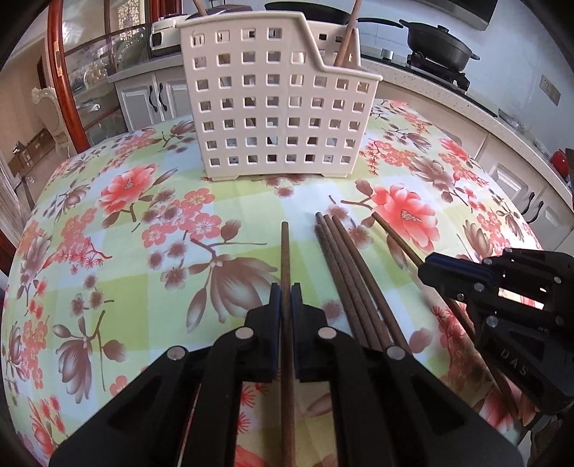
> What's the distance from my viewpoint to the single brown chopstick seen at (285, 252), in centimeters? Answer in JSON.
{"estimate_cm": 15.2}
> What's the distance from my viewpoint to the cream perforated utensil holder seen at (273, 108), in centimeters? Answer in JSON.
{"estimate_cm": 14.6}
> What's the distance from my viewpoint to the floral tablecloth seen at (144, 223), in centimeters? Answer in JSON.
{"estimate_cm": 16.6}
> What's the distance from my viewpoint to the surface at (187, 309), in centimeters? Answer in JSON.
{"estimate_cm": 12.6}
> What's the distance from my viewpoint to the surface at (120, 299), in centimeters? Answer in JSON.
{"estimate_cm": 12.4}
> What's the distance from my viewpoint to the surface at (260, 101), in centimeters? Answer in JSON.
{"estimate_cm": 14.1}
